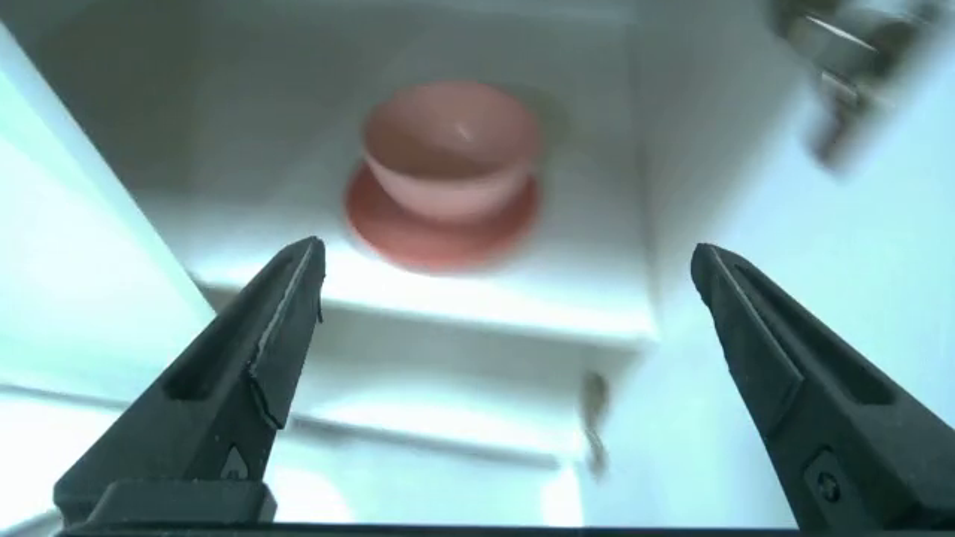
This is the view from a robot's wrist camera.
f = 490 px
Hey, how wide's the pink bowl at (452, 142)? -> 137 mm.
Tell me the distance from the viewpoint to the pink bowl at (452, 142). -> 438 mm.
